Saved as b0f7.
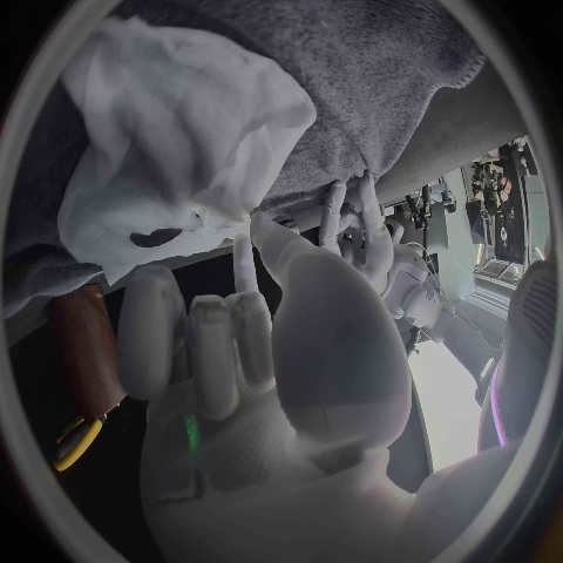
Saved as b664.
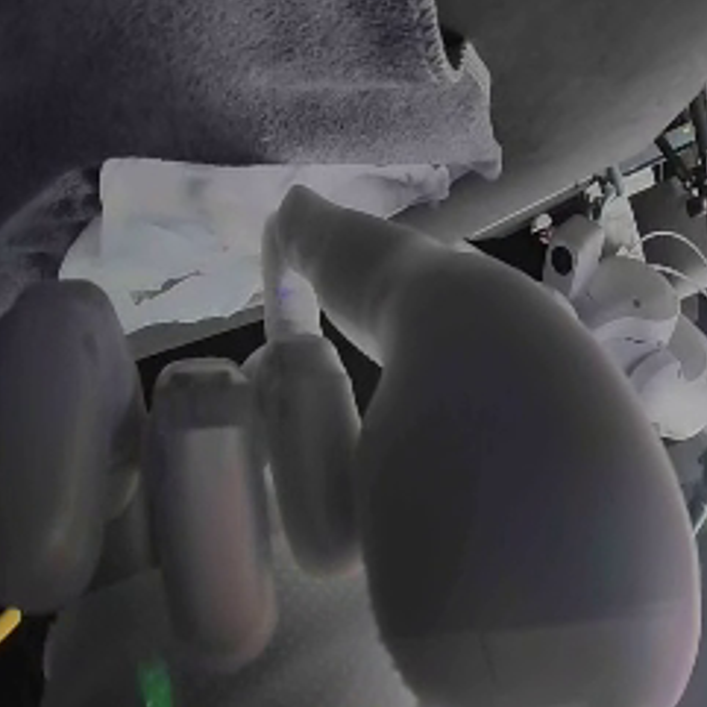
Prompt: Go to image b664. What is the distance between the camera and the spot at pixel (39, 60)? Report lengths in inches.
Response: about 2.1 inches

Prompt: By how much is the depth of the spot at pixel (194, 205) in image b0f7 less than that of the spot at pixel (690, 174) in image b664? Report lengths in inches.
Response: 16.2 inches

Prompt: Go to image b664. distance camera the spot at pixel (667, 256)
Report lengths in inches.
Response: about 38.3 inches

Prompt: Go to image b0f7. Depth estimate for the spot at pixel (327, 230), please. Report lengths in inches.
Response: about 7.1 inches

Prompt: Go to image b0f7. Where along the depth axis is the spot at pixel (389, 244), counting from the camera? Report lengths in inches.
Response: about 7.2 inches

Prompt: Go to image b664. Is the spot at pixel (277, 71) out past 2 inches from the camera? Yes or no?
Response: yes

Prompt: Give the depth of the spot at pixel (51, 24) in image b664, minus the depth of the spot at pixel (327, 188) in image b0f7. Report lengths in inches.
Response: -4.7 inches

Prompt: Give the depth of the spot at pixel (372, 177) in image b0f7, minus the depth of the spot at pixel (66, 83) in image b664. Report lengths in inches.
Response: 3.2 inches

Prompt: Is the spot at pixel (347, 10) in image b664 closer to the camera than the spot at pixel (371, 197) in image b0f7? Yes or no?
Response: yes

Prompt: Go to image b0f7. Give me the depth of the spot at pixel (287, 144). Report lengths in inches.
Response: about 2.6 inches

